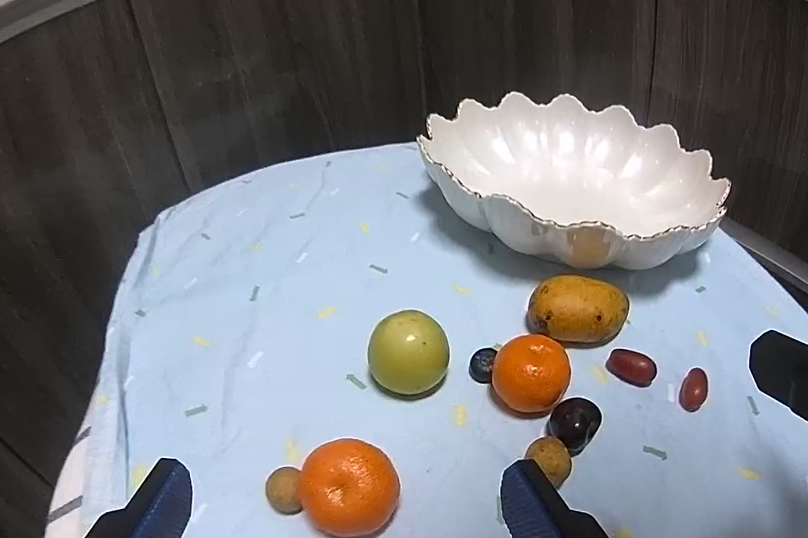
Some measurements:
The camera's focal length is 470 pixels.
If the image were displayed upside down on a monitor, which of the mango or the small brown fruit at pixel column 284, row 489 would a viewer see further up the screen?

The small brown fruit.

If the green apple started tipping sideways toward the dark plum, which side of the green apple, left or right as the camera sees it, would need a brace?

Right.

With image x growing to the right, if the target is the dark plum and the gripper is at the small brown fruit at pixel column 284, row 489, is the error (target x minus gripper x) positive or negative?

Positive.

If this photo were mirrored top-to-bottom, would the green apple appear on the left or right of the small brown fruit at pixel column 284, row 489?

Right.

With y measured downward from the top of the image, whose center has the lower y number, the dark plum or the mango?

The mango.

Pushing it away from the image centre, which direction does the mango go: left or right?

Right.

